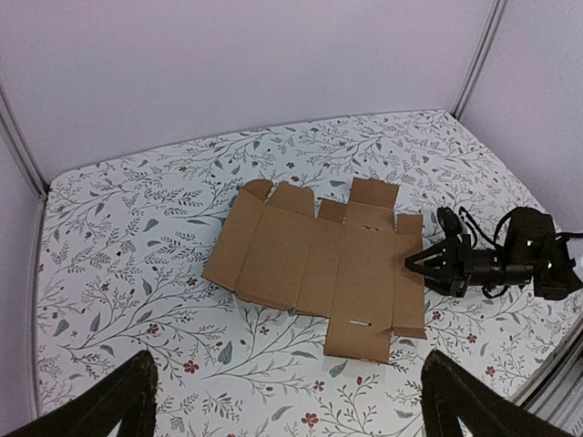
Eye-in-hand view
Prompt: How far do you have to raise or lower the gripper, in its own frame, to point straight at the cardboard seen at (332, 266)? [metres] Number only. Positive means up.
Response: -0.183

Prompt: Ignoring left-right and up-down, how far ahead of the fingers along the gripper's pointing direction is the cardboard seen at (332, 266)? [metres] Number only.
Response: 0.331

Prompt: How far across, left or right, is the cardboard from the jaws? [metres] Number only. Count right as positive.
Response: +0.066

